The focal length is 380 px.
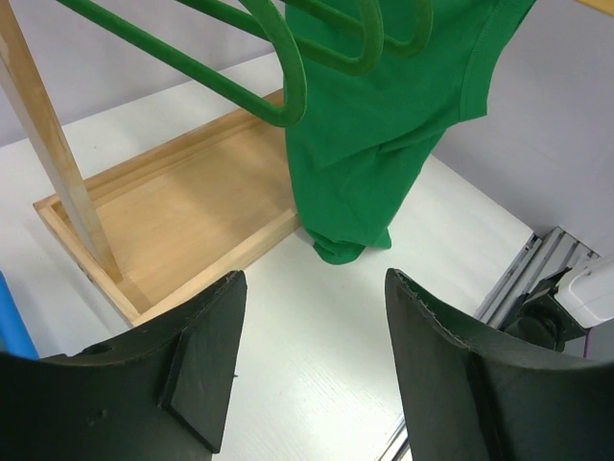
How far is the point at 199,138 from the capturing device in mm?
635

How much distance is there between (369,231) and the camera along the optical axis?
1.725ft

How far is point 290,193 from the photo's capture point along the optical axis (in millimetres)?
648

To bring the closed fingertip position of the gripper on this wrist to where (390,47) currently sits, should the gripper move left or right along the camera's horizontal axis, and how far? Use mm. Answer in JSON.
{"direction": "right", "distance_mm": 61}

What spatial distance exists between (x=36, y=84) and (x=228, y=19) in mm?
144

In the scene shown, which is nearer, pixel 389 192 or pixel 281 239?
pixel 389 192

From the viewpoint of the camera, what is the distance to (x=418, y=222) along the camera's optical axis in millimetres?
675

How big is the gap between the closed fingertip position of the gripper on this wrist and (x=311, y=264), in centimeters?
43.2

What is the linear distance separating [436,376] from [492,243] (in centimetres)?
66.9

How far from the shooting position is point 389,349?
0.525 m

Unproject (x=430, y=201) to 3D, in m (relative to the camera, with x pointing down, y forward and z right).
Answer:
(-0.057, 0.714, 0.226)

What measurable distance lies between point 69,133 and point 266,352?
506 millimetres

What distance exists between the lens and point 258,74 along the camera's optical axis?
0.840m

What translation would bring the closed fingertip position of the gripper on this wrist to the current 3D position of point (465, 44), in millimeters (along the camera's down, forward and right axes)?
(-181, 173, 132)

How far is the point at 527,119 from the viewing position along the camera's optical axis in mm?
675

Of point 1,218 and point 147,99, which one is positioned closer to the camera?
point 1,218

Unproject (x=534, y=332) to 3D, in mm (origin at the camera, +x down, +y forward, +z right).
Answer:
(127, 465, 280)

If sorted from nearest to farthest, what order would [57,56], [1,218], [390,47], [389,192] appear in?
[390,47] < [389,192] < [1,218] < [57,56]

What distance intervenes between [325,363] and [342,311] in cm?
8.0

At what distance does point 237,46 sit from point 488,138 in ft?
1.864

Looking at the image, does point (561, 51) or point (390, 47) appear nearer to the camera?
point (390, 47)

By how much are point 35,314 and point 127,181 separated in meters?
0.219

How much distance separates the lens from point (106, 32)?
60.2 centimetres

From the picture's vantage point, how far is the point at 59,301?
1.556 feet

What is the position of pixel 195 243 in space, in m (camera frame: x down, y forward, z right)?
(0.018, 0.556, -0.173)

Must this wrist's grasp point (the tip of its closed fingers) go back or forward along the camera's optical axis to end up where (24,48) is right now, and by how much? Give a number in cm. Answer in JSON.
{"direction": "forward", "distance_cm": 9.3}

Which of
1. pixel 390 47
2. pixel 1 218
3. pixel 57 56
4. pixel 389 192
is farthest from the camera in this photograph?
pixel 57 56
